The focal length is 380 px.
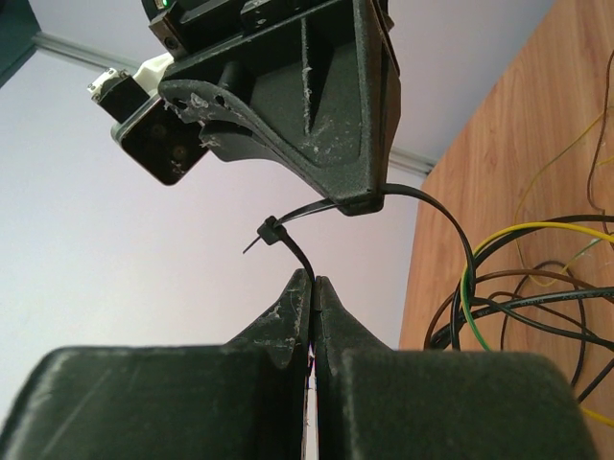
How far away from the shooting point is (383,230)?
2.618ft

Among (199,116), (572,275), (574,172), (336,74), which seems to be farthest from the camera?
(574,172)

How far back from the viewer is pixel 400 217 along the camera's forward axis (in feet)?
2.707

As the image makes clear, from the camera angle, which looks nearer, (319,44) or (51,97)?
(319,44)

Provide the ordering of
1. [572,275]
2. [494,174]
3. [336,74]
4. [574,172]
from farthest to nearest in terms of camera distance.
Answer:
[494,174] > [574,172] > [572,275] > [336,74]

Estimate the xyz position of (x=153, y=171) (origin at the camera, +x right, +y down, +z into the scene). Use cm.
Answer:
(-9.3, -3.7, 21.8)

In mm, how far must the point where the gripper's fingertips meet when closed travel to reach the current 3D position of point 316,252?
599

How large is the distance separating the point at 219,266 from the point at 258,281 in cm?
7.9

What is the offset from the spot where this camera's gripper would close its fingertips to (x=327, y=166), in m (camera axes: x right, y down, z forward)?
(0.005, -0.039, -0.033)

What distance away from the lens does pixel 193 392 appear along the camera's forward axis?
0.103 feet

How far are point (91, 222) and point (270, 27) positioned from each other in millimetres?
689

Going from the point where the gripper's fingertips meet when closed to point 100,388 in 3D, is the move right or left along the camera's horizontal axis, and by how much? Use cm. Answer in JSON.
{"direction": "left", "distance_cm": 1.7}

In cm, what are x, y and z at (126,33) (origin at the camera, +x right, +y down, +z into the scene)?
(-41.4, -44.5, 82.1)

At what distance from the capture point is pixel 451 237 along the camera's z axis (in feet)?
1.922

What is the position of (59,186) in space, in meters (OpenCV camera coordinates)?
(-0.501, -0.093, 0.731)

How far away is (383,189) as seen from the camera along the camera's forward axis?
11.1cm

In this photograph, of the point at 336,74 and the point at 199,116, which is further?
the point at 199,116

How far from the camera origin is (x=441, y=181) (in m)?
0.716

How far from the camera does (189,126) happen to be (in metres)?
0.221

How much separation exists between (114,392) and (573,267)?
362mm

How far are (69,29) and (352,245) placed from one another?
2.705 ft

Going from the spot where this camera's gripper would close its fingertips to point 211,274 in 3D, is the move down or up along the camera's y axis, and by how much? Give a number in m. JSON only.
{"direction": "down", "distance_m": 0.057}

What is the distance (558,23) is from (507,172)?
0.634 ft

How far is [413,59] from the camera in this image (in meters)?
0.676

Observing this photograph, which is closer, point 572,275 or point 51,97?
point 572,275

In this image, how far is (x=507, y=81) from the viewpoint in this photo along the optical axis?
0.559m

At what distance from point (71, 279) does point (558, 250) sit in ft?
2.362
